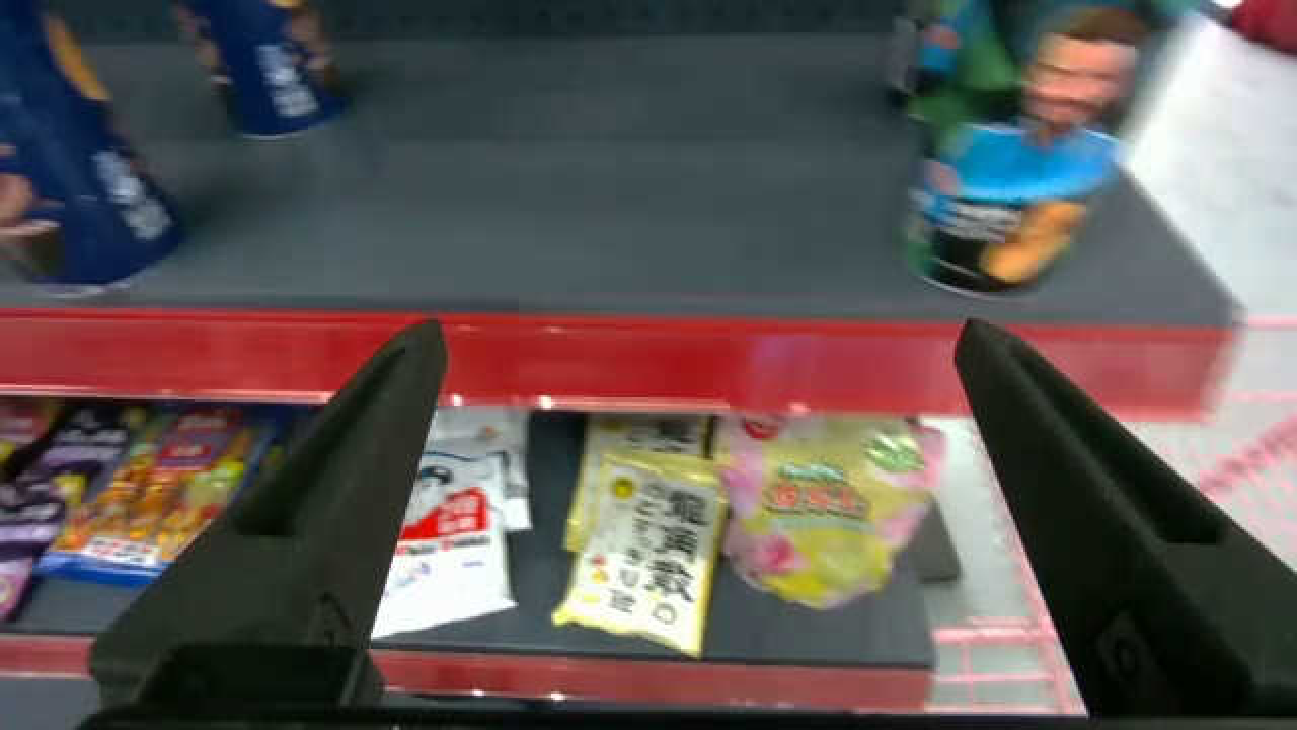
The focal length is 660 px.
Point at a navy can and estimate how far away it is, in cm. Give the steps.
Location: (258, 41)
Opposite edges: (209, 75), (326, 40)
Size in pixels = sqrt((326 - 209)^2 + (75 - 40)^2) = 122 px
Real size: about 6.7 cm
Depth = focal length * real size / size in pixels = 660 * 6.7 / 122 = 36.2 cm
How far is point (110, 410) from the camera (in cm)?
77.2
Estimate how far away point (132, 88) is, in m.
0.456
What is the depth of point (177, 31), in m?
0.504
